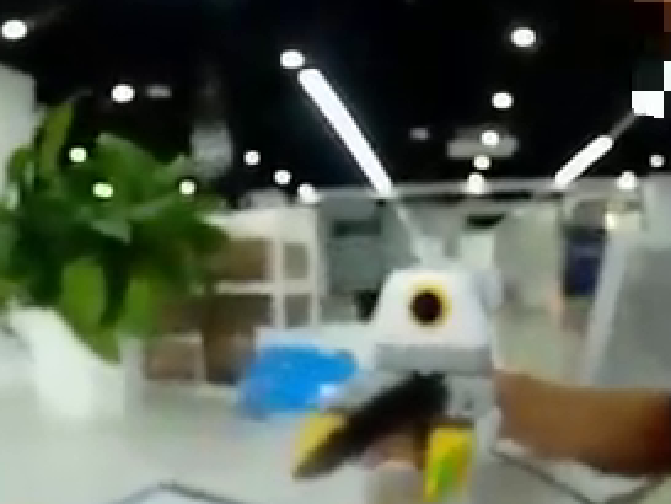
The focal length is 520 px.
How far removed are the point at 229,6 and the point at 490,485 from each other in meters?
3.19

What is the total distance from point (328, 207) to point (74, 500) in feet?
17.11

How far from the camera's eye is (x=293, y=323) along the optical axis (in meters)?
0.69

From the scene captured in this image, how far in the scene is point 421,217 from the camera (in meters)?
5.39

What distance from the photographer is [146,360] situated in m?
0.71

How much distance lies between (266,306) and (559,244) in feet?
16.72

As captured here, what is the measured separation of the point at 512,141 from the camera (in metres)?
4.68

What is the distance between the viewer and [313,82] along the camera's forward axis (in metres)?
3.70

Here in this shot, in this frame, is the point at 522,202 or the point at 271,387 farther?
the point at 522,202

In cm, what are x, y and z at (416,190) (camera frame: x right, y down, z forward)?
(88.0, -64.2, 540.4)

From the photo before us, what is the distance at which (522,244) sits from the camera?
5.23 m

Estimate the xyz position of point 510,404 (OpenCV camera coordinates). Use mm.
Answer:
(164, 131, 432)

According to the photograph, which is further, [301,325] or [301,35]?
[301,35]

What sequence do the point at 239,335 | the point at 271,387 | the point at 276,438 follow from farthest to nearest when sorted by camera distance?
the point at 239,335 → the point at 271,387 → the point at 276,438

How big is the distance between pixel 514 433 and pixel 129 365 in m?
0.43

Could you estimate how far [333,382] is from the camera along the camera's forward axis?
21.65 inches

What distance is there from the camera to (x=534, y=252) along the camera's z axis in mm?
5189

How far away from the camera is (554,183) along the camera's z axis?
5.05 m

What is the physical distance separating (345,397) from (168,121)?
4.30 m

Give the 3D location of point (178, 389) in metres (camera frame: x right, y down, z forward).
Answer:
(-0.214, 0.194, 0.674)

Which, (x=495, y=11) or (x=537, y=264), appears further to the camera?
(x=537, y=264)

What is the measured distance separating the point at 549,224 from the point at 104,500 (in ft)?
17.86

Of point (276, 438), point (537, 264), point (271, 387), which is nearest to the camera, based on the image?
point (276, 438)
